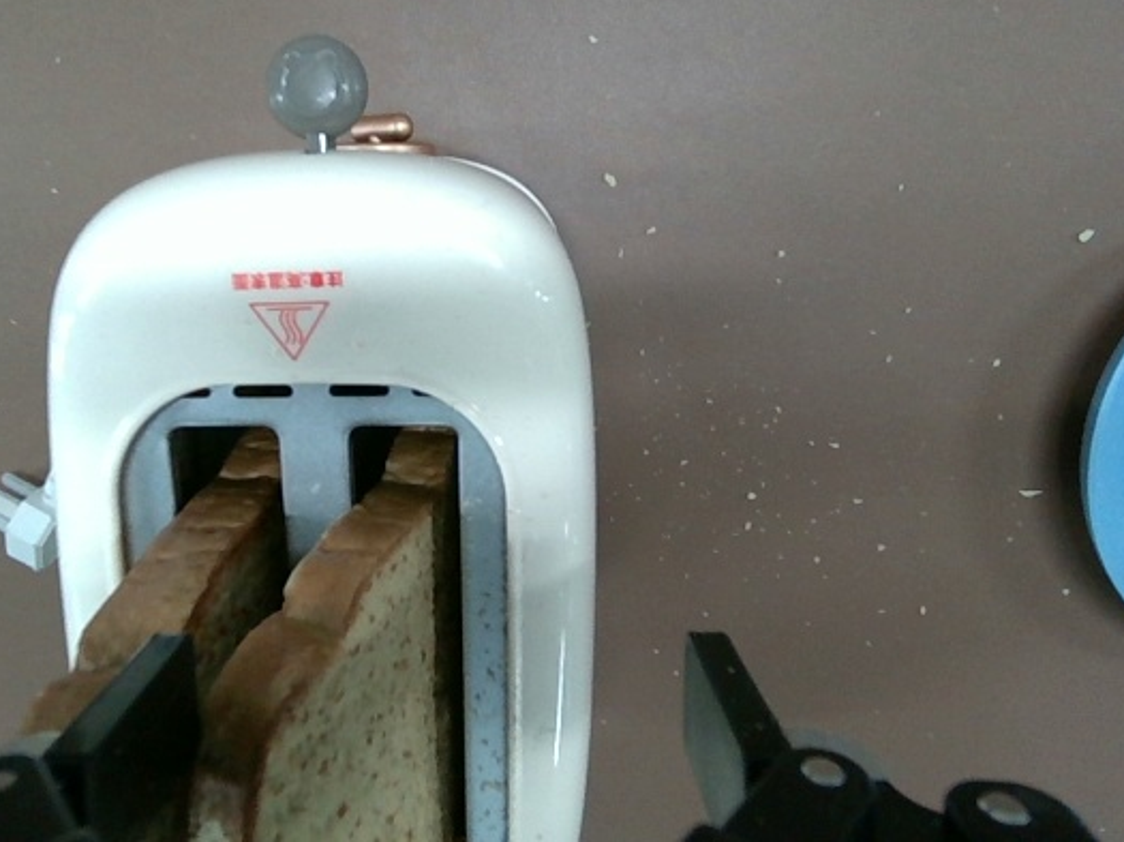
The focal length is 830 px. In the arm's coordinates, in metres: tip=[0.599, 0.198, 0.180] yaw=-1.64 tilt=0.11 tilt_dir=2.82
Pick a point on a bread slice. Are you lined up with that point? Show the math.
Bread slice: at (328, 744)
Going straight down, the gripper lands at: (455, 573)
Gap right in the picture ≈ -0.020 m
Gap up in the picture ≈ -0.009 m
Picture right, in the arm's axes = (cos(yaw), sin(yaw)) = (cos(-1.64), sin(-1.64)) = (-0.069, -0.998)
Picture up, in the arm's axes = (-sin(yaw), cos(yaw)) = (0.998, -0.069)
Move = gap right · picture right + gap up · picture up = -0.020 · (-0.069, -0.998) + (-0.009) · (0.998, -0.069) = (-0.008, 0.021) m
Target = tip + move = (0.599, 0.198) + (-0.008, 0.021) = (0.591, 0.219) m
Length of the move = √((-0.008)² + 0.021²) = 0.022 m
Lined up (within 0.02 m)? 0.022 ≥ 0.02, so no
